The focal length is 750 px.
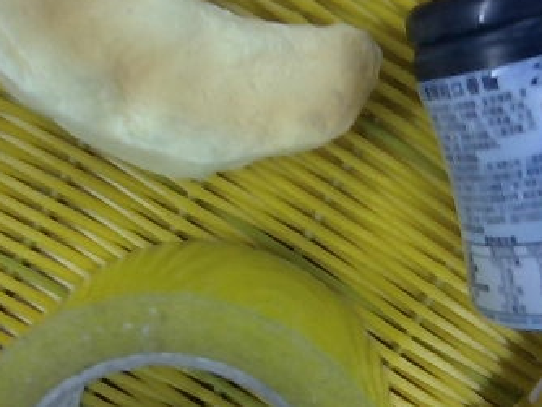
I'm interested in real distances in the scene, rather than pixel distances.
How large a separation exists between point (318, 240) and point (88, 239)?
0.07 metres

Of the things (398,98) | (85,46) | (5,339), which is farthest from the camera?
(5,339)

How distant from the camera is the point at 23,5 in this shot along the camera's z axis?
164mm

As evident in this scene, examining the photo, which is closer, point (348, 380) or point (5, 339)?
point (348, 380)

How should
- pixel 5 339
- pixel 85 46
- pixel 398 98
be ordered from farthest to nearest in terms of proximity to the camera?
1. pixel 5 339
2. pixel 398 98
3. pixel 85 46

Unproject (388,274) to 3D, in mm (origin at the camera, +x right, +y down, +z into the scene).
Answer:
(34, 21, 217)

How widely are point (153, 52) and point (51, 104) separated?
25 millimetres

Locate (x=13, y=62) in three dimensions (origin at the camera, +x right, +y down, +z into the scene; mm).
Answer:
(-56, -31, 163)

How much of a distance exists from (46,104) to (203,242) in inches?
2.53

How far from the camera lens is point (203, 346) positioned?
169 millimetres

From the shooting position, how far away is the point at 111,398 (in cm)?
22.6

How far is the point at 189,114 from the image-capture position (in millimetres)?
172

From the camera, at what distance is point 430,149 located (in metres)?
0.21

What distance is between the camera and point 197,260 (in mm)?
197

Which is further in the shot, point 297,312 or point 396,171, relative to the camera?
point 396,171

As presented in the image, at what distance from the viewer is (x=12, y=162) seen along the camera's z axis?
0.21 metres

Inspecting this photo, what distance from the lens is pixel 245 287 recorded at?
7.15 inches

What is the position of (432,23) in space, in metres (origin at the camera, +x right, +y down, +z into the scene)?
(0.035, -0.039, 0.164)

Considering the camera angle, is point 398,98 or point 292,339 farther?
point 398,98

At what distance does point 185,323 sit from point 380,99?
82 millimetres

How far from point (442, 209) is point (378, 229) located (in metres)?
0.02

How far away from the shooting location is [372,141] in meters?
0.21

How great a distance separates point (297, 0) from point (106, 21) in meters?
0.06
